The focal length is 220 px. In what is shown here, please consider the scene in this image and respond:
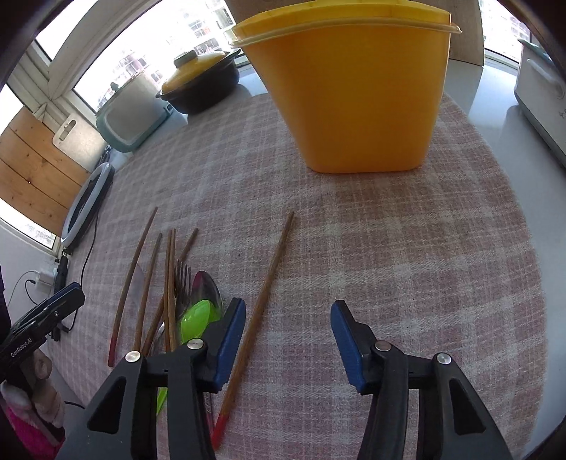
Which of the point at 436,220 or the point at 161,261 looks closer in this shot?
the point at 436,220

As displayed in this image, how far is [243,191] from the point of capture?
0.698 ft

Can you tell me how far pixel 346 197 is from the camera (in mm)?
174

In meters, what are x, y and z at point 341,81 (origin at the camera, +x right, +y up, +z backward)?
(0.032, 0.093, -0.094)

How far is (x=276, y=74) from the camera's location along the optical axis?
3.85 inches

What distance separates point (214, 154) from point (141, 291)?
19.3cm

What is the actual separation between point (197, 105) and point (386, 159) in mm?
361

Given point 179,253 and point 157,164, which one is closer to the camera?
point 179,253

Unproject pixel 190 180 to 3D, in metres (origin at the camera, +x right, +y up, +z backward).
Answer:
(-0.121, 0.084, -0.252)

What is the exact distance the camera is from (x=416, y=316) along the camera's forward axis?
12.2 cm

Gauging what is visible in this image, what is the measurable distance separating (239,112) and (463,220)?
0.324m

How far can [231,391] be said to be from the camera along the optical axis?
0.138 meters

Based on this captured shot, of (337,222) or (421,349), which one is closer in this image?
(421,349)

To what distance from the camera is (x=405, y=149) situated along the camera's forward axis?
5.46 inches

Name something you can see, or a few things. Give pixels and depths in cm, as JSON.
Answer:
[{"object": "yellow bin", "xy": [354, 92], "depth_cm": 10.0}, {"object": "lone chopstick", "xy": [264, 287], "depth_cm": 16.4}]

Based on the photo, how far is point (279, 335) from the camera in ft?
0.487

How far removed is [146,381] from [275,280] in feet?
0.394

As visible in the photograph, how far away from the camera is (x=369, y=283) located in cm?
14.3
